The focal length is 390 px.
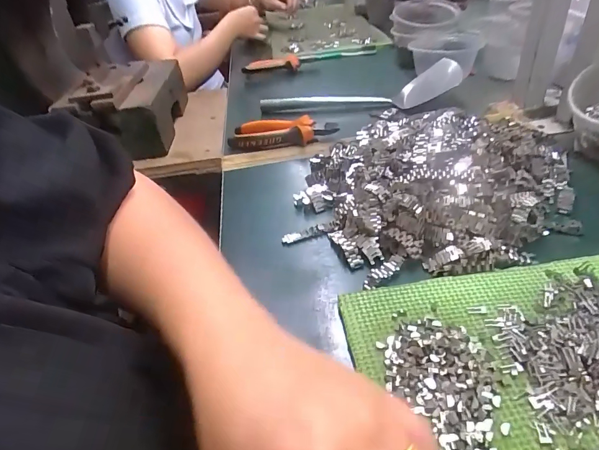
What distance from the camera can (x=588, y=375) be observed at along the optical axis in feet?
0.77

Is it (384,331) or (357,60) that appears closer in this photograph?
(384,331)

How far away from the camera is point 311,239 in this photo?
14.96 inches

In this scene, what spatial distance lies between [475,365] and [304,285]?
0.472ft

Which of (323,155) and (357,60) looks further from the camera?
(357,60)

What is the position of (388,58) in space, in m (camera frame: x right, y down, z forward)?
(0.200, -0.373, 0.872)

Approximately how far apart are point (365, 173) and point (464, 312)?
17.5 cm

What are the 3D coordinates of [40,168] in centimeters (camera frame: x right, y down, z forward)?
(-15.3, -3.3, 22.8)

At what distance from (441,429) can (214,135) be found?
0.53 meters

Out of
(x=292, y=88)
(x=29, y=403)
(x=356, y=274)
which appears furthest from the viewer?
(x=292, y=88)

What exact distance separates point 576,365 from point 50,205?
0.33 meters

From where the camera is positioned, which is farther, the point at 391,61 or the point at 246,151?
the point at 391,61

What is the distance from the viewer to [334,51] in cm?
91.8

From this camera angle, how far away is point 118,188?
0.903ft

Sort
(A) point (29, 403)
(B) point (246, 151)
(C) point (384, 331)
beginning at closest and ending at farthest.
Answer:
(A) point (29, 403)
(C) point (384, 331)
(B) point (246, 151)

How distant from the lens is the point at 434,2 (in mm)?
809

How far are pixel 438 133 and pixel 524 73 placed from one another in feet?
0.75

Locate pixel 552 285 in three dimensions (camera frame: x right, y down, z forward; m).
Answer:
(0.191, 0.046, 0.294)

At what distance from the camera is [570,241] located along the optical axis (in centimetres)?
34.7

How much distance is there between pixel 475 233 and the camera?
33.5 centimetres

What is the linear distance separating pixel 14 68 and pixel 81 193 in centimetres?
46.3

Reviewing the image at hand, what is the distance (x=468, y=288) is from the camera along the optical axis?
0.30 m

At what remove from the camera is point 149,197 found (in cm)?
29.0
